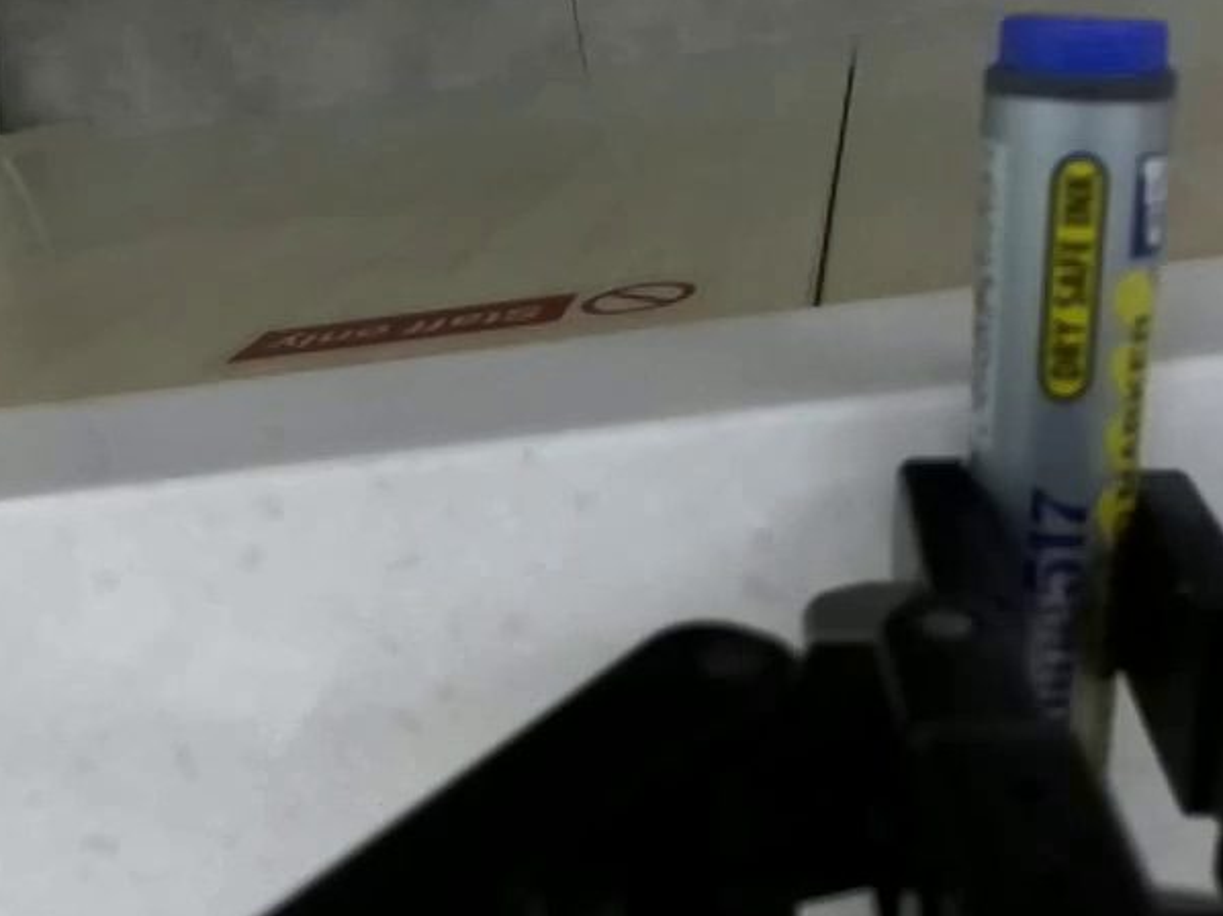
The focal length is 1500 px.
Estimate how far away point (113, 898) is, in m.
0.207
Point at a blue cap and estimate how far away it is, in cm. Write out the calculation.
Pixel: (1052, 41)
Opposite edges: (1001, 43), (1169, 50)
Apparent size = √((1169 − 1001)² + (50 − 43)²) = 168 px
Physical size ≈ 1.6 cm
Distance from the camera = focal length × physical size ÷ apparent size = 1500 × 1.6 ÷ 168 = 14.3 cm
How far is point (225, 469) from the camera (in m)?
0.188
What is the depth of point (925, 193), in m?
0.361
